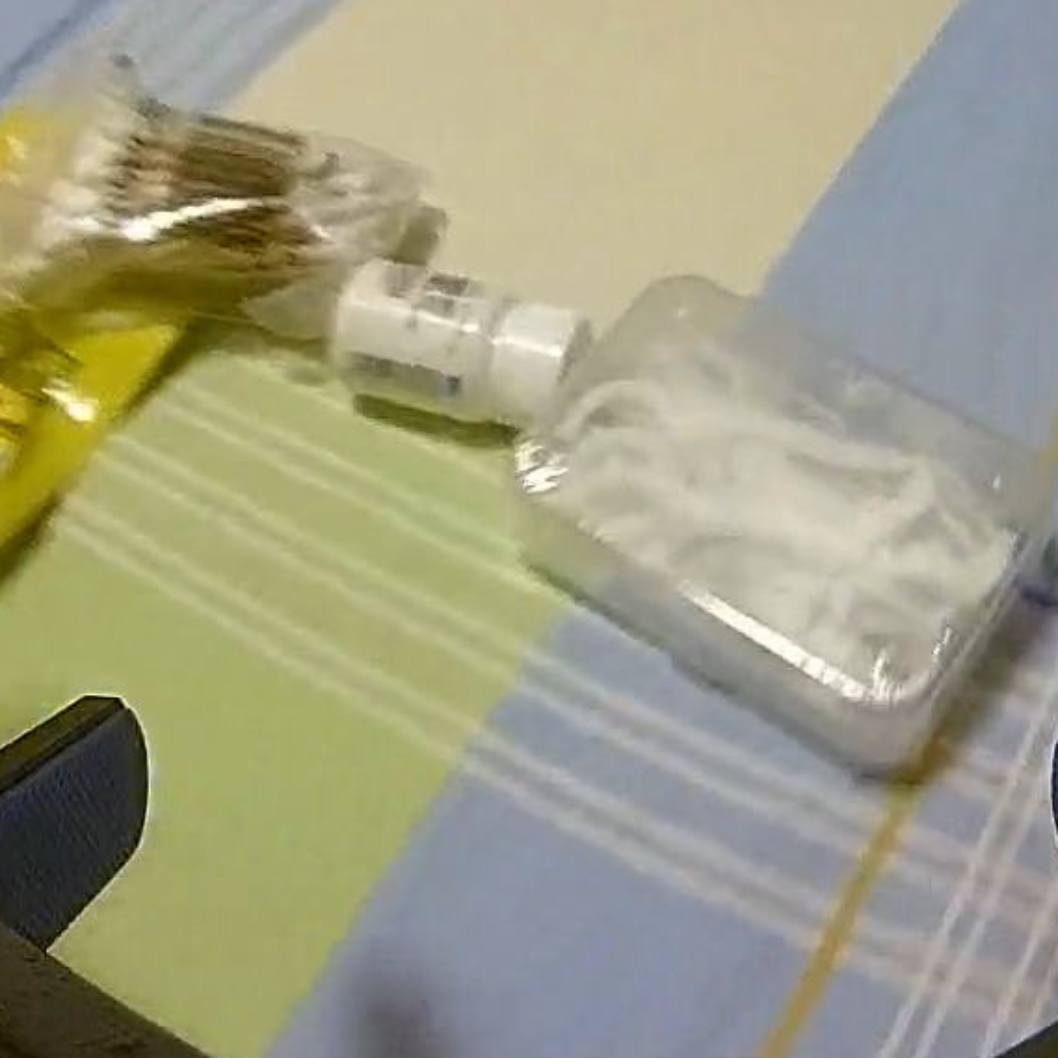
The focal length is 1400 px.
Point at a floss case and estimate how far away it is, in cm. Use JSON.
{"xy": [783, 536], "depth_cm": 22.5}
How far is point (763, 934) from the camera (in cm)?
20.7
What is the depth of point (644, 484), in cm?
23.4
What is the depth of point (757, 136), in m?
0.31
